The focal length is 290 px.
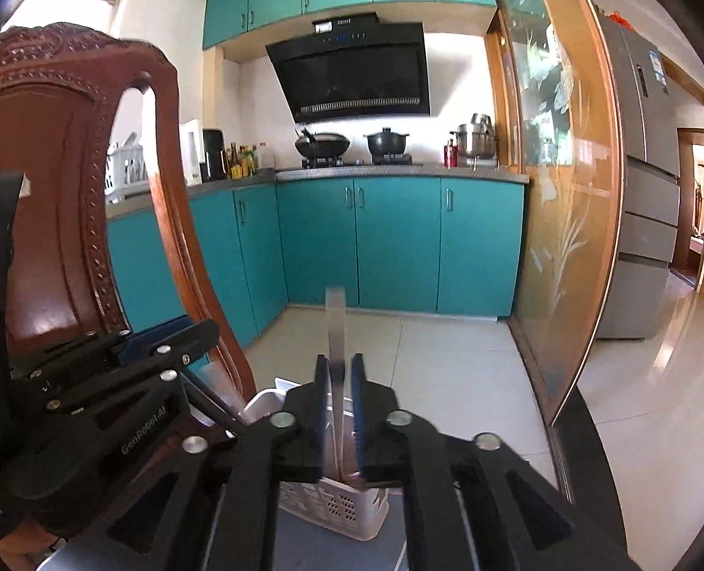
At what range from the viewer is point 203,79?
1.313 metres

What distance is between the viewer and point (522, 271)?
128.1cm

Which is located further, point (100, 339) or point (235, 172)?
point (235, 172)

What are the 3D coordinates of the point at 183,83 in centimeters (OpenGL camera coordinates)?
(-99.7, 123.5, -118.7)

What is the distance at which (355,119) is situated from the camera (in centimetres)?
164.0

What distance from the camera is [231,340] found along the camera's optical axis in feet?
1.119

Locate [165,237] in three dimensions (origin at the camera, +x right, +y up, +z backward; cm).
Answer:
(-20.6, 5.5, -27.0)

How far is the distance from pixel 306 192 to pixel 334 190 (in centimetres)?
15.0

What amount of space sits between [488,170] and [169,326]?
138.9cm

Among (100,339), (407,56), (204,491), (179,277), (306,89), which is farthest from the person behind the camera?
(306,89)

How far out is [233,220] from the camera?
3.678 ft

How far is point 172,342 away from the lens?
12.4 centimetres

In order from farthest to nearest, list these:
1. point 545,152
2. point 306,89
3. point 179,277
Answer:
point 306,89 → point 545,152 → point 179,277

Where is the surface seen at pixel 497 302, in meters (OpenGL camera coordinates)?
(0.774, -0.088, -1.388)

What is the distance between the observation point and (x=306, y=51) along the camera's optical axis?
1.240 meters

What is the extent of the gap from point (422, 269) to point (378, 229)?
297 millimetres

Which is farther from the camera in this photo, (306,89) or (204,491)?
(306,89)

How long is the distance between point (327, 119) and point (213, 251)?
1.210 metres

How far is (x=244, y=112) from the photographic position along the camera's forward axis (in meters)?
1.739

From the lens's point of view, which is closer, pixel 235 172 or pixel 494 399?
pixel 494 399

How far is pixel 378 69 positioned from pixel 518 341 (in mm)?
1654

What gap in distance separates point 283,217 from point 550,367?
1.440m

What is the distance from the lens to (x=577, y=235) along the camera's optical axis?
722 mm
